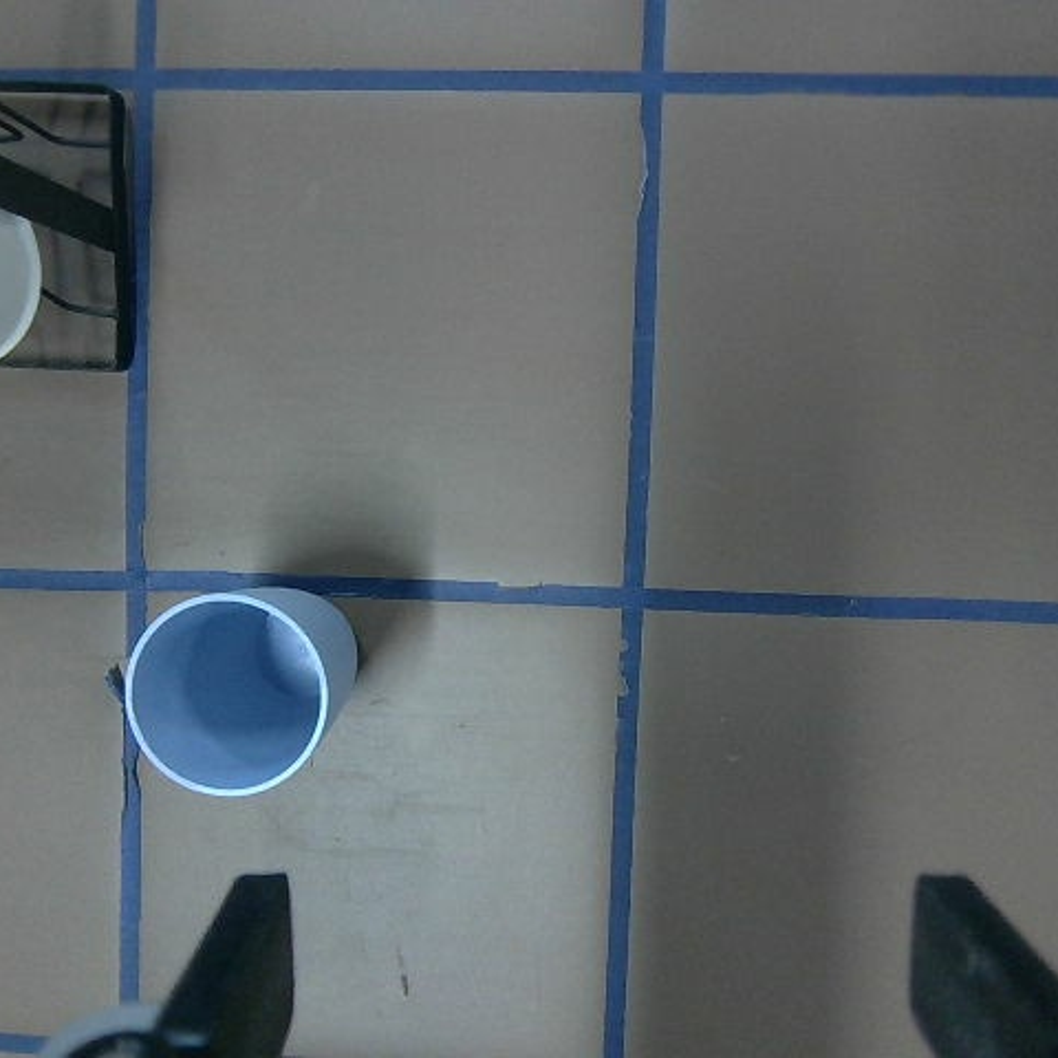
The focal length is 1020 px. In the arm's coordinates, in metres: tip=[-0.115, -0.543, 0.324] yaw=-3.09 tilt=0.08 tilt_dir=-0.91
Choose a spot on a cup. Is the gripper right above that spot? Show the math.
Cup: at (241, 673)
Spot straight below the gripper: (574, 627)
Offset right in the image ≈ -0.155 m
Offset up in the image ≈ -0.019 m
Image right, in the arm's axes = (cos(yaw), sin(yaw)) = (cos(-3.09), sin(-3.09)) = (-0.999, -0.052)
Image up, in the arm's axes = (-sin(yaw), cos(yaw)) = (0.052, -0.999)
Move = offset right * image right + offset up * image up = -0.155 * (-0.999, -0.052) + (-0.019) * (0.052, -0.999) = (0.154, 0.027) m
New position = tip + move = (-0.115, -0.543) + (0.154, 0.027) = (0.039, -0.516) m
Distance to move = sqrt(0.154^2 + 0.027^2) = 0.156 m
Lined up (within 0.02 m)? 0.156 >= 0.02, so no
